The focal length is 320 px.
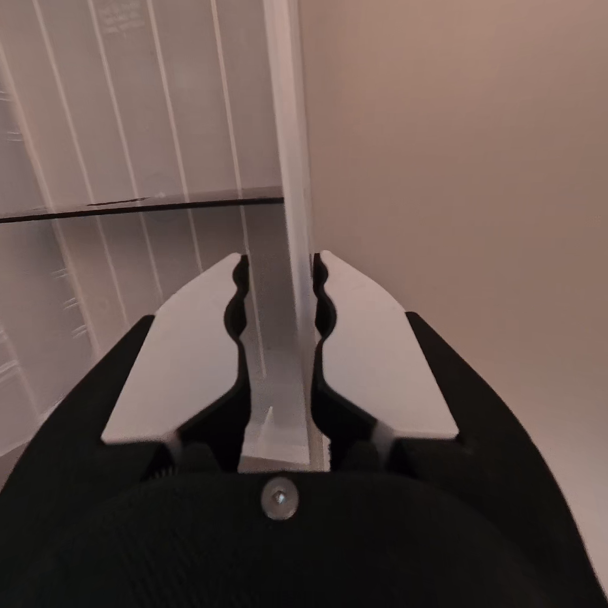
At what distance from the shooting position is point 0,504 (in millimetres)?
53

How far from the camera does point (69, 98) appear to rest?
0.566 feet

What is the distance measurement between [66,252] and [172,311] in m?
0.181

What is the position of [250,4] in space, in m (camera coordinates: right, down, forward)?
(-0.026, -0.147, 0.141)

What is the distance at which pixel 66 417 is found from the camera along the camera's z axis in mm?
66

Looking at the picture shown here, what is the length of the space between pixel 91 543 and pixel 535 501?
0.070 metres

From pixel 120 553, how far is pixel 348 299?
0.254 feet

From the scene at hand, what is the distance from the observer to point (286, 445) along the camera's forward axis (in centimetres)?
25.4

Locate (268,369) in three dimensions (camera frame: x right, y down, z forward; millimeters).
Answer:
(-27, 44, 230)

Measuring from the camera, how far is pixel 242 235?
191 mm

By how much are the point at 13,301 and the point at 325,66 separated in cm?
23.0

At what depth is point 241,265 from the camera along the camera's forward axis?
0.120 metres

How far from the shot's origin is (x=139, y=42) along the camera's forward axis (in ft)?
0.506

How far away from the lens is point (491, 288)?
0.181m

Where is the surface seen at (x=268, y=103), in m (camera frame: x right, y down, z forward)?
(-0.019, -0.107, 0.158)

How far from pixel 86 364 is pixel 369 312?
0.799 ft

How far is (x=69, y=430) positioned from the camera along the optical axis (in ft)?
0.208
